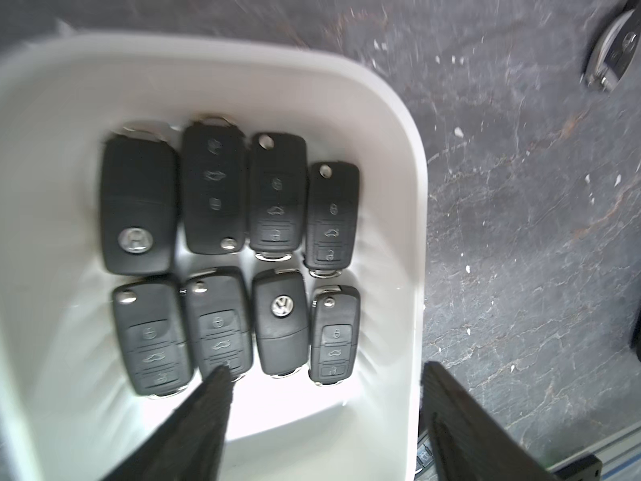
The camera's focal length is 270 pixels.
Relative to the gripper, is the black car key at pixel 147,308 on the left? yes
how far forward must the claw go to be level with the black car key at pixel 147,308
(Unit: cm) 4.3 cm along the approach axis.
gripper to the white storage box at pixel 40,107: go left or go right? I'm going with left.
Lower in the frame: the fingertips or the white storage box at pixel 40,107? In the frame, the fingertips appear lower than the white storage box at pixel 40,107.
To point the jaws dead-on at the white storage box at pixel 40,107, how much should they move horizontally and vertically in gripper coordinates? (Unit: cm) You'd move 9.4 cm to the left and 8.2 cm up.
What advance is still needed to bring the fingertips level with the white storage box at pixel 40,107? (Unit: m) I'd say 0.033 m.
